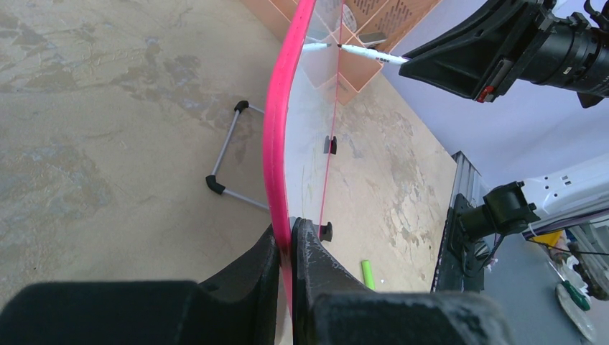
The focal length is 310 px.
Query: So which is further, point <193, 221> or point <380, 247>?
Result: point <380, 247>
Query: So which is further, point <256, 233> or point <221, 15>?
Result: point <221, 15>
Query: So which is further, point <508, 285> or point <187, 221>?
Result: point <508, 285>
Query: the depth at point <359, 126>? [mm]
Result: 623 mm
